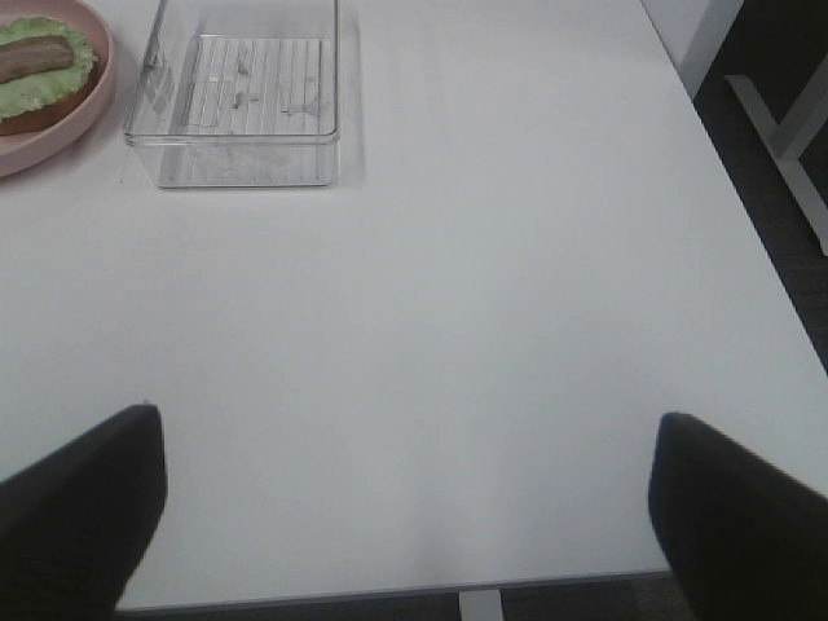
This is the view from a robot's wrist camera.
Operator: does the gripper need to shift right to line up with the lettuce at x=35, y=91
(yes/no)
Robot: no
